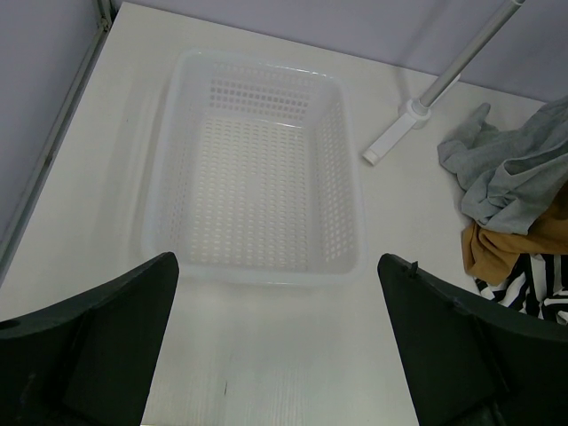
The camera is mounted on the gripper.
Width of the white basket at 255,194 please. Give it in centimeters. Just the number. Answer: 26.3
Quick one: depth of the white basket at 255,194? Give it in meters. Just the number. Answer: 0.542
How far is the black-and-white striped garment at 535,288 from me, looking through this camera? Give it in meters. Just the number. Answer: 0.536
